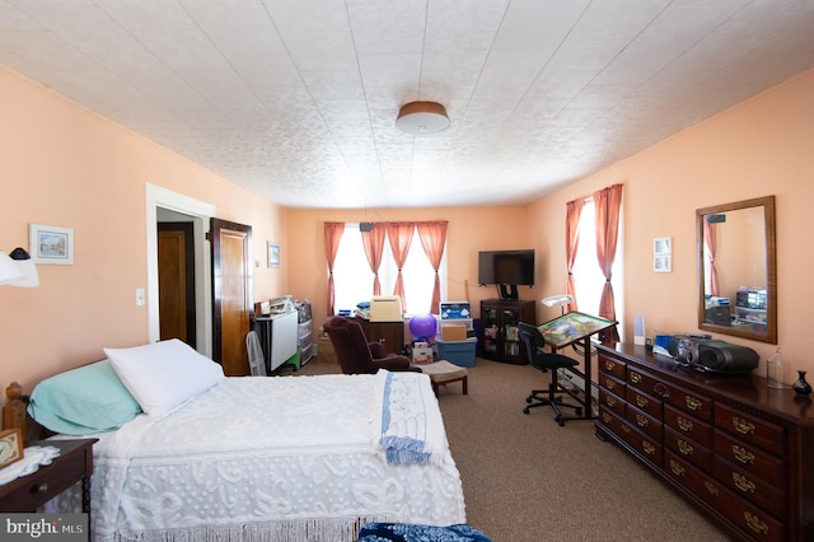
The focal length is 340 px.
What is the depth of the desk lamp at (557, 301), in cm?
407.0
